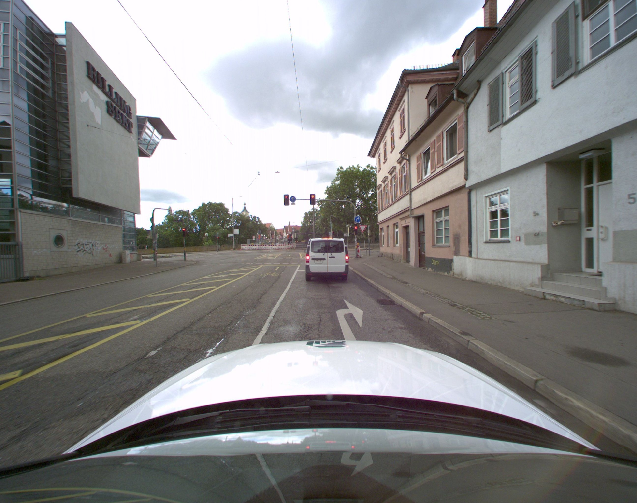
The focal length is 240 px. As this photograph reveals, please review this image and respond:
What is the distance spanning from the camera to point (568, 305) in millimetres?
5092

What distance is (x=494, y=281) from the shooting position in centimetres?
785

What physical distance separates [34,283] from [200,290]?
1086 centimetres

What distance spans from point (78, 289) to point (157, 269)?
7.87 m

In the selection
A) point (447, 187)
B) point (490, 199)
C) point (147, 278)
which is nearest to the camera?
point (490, 199)

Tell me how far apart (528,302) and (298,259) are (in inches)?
738

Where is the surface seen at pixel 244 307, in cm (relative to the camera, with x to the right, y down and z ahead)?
(-203, 146, 618)

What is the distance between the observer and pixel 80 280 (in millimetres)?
12943

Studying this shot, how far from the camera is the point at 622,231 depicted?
4.60 metres

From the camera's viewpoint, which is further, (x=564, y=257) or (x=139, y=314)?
(x=564, y=257)

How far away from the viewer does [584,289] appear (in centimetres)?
514

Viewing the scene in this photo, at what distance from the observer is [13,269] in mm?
12439

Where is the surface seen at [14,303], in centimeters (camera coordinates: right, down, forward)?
(-1010, 174, 781)

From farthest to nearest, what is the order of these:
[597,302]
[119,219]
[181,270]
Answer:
[119,219] > [181,270] > [597,302]

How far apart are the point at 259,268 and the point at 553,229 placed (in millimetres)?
14110

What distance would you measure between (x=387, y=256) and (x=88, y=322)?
19300 millimetres

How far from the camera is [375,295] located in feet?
24.9

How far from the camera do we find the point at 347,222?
181ft

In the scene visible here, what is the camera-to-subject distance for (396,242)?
1934cm

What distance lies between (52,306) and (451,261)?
14114 mm

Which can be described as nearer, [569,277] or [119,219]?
[569,277]

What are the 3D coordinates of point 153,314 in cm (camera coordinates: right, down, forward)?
(-400, 151, 564)

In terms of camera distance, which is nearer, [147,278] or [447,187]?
[447,187]
